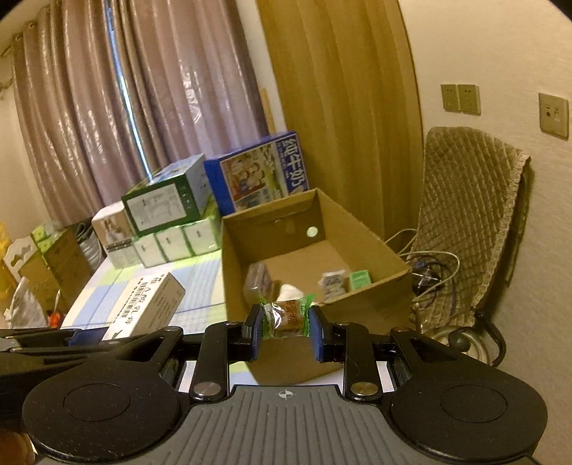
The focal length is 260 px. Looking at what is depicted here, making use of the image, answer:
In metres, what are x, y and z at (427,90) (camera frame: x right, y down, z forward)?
(0.494, -0.541, 0.713)

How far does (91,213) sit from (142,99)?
0.872 m

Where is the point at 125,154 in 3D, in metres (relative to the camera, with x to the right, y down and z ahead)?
(-1.029, -0.601, 1.444)

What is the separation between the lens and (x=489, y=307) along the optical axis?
26.91 inches

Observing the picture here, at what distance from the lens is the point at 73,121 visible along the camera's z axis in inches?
48.91

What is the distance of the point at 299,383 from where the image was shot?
32.7 centimetres

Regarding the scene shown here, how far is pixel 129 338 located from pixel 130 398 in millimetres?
126

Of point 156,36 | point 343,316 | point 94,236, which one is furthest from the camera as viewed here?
point 94,236

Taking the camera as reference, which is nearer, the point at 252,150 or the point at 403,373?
the point at 403,373

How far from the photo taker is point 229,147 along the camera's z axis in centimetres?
158.3

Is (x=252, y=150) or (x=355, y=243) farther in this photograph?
(x=252, y=150)

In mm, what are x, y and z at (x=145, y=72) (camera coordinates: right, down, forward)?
(-864, -1084, 1238)

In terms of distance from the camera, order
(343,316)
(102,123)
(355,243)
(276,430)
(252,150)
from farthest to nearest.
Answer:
(102,123)
(252,150)
(355,243)
(343,316)
(276,430)

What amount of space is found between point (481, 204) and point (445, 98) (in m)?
0.364

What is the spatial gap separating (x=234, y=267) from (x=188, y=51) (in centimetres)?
150.3

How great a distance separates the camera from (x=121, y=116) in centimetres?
132.2

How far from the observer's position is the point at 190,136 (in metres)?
1.483

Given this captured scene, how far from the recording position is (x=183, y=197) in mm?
632

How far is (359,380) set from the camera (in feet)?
0.201

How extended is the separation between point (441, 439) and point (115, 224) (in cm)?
83.3

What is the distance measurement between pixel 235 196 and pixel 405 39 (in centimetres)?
81.7

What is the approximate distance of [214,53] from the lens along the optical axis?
1.268 meters

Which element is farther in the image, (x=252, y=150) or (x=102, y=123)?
(x=102, y=123)
